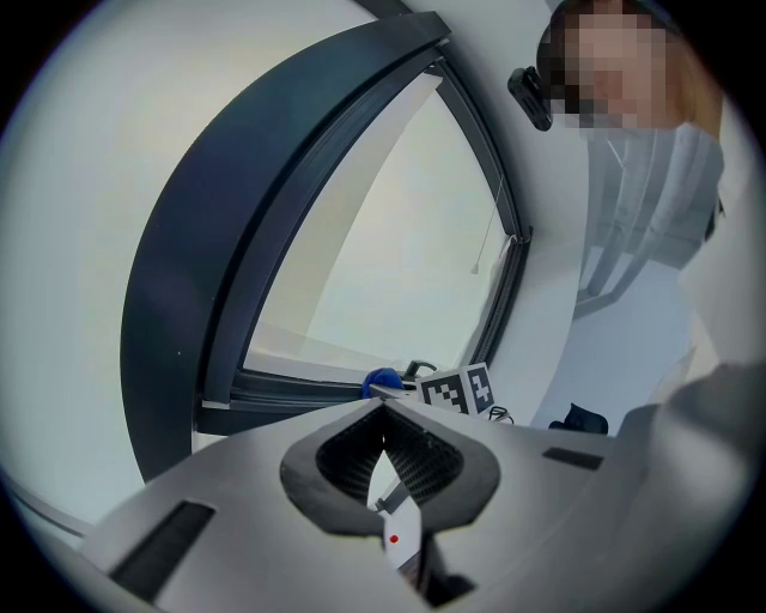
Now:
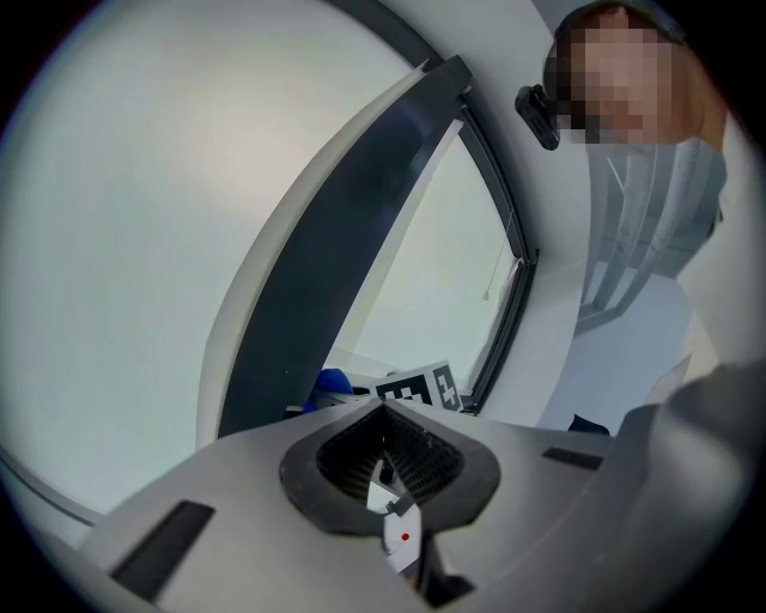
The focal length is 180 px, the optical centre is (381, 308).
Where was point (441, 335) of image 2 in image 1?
[423, 317]
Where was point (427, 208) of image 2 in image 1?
[399, 163]
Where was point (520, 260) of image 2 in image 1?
[512, 237]
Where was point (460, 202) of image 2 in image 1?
[441, 162]
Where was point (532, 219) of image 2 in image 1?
[524, 192]
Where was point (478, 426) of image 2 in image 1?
on the gripper
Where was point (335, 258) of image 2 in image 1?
[239, 189]
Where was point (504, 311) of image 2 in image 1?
[496, 293]
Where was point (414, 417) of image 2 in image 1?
on the gripper
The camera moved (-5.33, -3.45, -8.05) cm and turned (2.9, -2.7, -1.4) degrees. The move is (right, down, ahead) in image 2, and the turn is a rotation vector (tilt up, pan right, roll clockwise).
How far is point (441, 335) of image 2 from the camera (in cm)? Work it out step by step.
Match in image 1: (423, 317)
Lens distortion: small
Corrected for the turn = (423, 317) rotated by (-2.9, 2.7, 1.4) degrees = (432, 327)
Disparity in x = 432 - 441 = -9 px, too small to triangulate
Estimated depth: about 54.7 cm
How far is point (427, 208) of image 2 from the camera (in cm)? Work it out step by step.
Match in image 1: (399, 163)
Lens distortion: too large to triangulate
Estimated depth: about 39.7 cm
